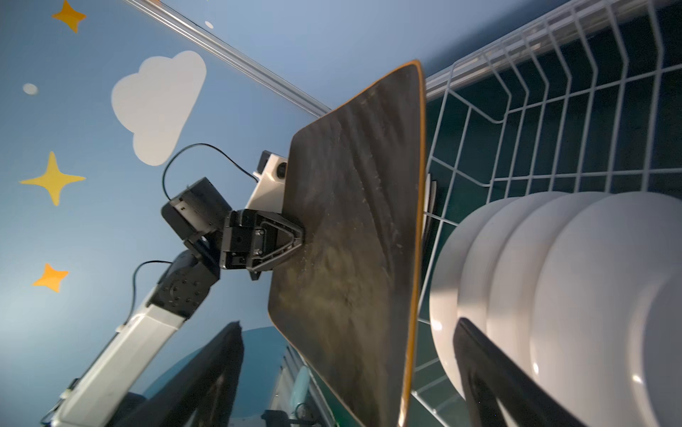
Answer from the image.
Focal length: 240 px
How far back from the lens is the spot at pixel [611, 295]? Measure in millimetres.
144 millimetres
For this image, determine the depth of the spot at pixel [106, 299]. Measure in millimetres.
598 millimetres
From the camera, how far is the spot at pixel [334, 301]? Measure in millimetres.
194 millimetres
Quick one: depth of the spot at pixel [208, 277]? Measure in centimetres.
34.1 centimetres
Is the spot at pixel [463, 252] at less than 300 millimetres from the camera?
yes
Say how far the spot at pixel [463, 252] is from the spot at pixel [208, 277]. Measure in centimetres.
33.1 centimetres
